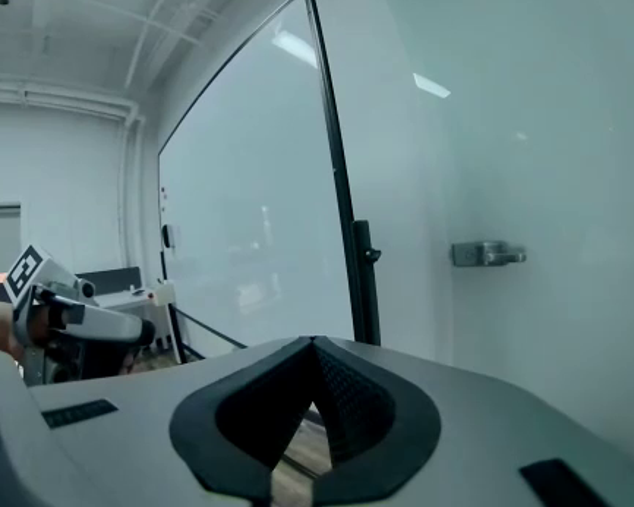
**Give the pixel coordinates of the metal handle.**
column 486, row 252

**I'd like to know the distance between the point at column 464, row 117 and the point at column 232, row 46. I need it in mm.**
1607 millimeters

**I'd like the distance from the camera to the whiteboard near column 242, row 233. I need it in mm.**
540 millimeters

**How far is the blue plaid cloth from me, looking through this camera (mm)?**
not in frame

